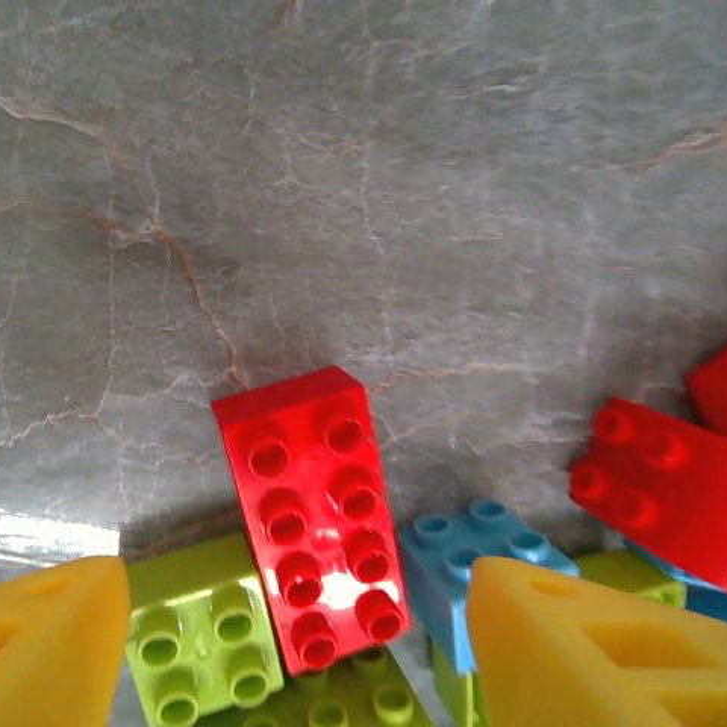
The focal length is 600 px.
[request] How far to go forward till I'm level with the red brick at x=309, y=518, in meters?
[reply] 0.032 m
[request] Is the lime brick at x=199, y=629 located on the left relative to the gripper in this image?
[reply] yes
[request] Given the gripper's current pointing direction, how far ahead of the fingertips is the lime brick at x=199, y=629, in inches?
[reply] 0.8 in
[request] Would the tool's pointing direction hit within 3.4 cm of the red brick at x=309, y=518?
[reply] yes
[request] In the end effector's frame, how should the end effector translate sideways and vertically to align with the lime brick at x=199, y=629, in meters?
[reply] 0.021 m left and 0.035 m down
